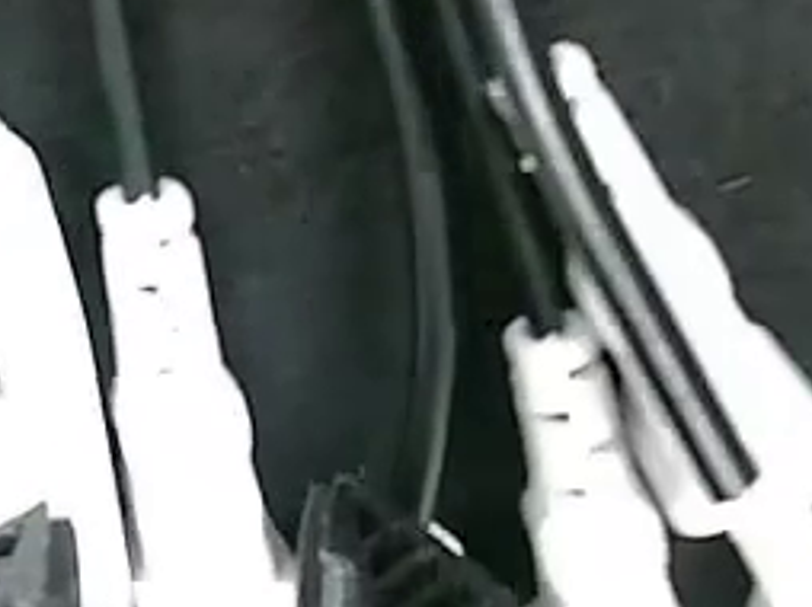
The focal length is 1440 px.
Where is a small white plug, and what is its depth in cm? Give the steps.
Pixel: (215, 599)
Edge pixels: (128, 486), (250, 461)
Apparent span = √((250 − 128)² + (486 − 461)²) = 125 px
True span ≈ 1.1 cm
Depth = focal length × true span ÷ apparent span = 1440 × 1.1 ÷ 125 = 12.7 cm
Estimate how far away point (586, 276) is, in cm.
11.9
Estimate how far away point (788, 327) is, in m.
0.133
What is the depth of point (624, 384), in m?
0.122
